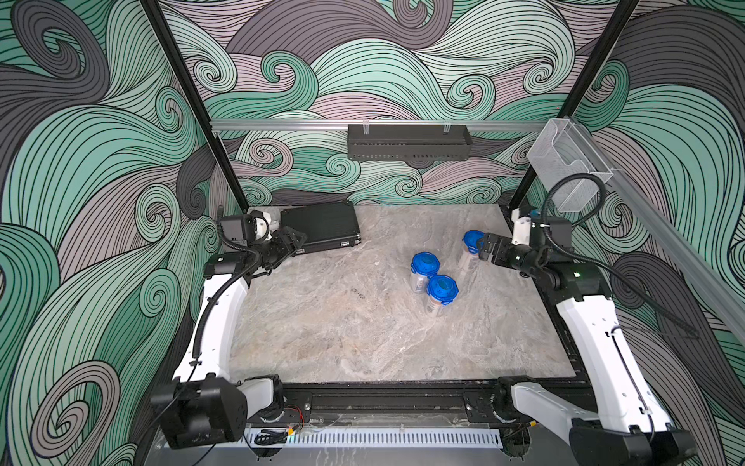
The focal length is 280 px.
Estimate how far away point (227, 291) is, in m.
0.485
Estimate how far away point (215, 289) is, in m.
0.489
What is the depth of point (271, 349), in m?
0.845
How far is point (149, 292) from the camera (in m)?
0.738
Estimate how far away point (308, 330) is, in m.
0.889
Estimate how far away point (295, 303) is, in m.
0.951
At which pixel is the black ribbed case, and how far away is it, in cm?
(330, 225), 113.4 cm
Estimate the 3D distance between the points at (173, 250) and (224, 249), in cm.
37.0
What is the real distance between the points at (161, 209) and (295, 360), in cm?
57.0
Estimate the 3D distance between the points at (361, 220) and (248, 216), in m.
0.624
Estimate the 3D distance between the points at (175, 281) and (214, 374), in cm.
56.7
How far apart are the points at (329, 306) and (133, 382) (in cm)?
52.3
